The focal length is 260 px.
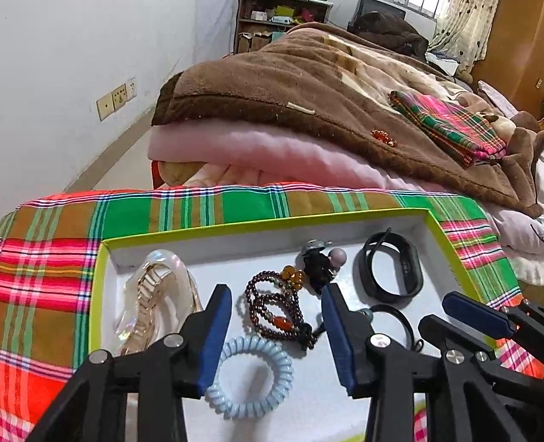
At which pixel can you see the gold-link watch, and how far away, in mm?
[151, 300], 132 mm

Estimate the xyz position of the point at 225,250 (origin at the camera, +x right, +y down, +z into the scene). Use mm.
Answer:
(-34, 21, 188)

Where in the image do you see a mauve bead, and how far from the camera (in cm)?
(338,257), 19.3 cm

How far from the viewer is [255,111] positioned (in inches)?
12.80

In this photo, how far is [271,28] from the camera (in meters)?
1.689

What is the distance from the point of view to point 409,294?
174 millimetres

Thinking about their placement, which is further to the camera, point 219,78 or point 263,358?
point 219,78

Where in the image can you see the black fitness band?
(391, 268)

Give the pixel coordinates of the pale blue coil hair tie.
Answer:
[253, 376]

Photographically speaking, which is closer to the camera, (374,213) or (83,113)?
(374,213)

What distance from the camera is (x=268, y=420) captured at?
0.405ft

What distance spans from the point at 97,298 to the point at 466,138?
2.222 ft

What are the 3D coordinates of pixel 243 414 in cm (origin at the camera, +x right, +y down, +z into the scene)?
(-1.7, 11.2, 12.0)

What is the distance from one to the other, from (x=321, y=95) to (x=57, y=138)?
824 millimetres

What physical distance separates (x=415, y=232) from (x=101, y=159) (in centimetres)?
108.9

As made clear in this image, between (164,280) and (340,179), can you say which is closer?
(164,280)

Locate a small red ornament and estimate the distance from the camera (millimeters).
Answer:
(385, 138), 417 millimeters

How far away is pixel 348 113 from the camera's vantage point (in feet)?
1.338

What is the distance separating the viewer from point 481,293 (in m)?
0.199

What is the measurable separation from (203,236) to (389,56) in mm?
1583

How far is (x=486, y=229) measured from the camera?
262 mm

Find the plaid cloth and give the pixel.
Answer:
[40, 263]

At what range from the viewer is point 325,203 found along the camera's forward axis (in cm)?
24.2
